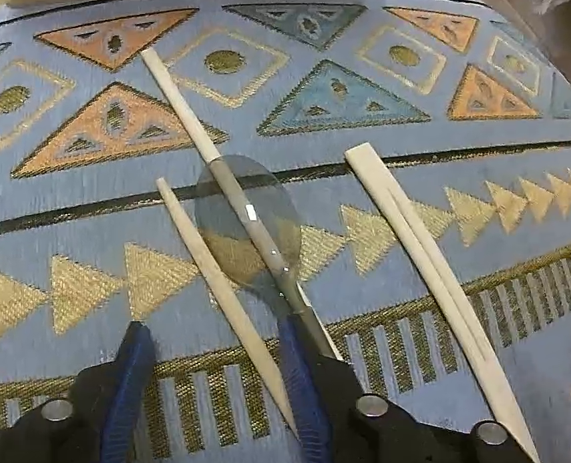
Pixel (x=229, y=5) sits 20 centimeters from the camera.
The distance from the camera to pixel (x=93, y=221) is 14 centimeters.
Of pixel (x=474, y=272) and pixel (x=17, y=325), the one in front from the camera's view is pixel (x=17, y=325).
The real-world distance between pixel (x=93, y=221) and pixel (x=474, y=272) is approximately 15 centimeters.
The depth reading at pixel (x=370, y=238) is 16 centimeters.
